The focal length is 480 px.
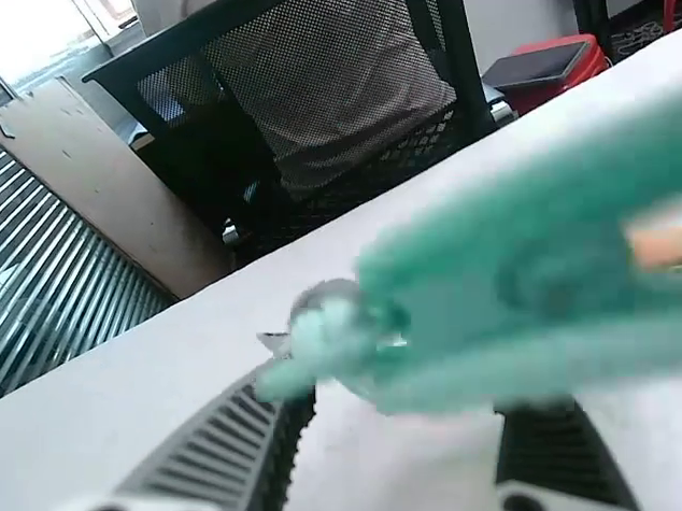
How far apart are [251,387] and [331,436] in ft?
0.706

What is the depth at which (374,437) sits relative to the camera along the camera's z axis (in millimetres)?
288

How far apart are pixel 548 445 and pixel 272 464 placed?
0.053m

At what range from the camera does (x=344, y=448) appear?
0.966 feet

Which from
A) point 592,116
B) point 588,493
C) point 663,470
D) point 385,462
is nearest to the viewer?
point 588,493

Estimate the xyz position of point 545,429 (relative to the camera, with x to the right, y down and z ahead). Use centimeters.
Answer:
(4.1, 3.5, 9.7)

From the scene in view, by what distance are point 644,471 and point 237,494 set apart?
0.194 meters

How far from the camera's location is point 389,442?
11.02 inches

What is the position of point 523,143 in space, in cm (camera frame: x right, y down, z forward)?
(15.8, -9.7, 42.3)

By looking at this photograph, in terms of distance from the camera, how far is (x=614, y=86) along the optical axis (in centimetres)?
41.1

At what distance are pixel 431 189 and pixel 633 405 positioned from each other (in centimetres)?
26.4

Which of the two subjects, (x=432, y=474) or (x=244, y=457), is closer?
(x=244, y=457)

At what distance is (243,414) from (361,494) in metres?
0.195

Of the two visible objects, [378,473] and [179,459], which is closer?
[179,459]

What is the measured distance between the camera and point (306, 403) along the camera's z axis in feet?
0.382

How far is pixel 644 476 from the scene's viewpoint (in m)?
0.200

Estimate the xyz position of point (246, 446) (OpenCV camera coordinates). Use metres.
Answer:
(-0.018, 0.036, 0.093)

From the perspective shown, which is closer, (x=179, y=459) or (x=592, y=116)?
(x=179, y=459)

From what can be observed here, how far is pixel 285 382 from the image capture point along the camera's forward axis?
0.111 metres

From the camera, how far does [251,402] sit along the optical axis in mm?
104

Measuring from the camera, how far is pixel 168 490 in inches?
3.22

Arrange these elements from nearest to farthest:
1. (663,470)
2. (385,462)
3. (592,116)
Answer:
(663,470) < (385,462) < (592,116)

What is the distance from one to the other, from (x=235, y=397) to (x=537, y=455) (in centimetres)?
6.2
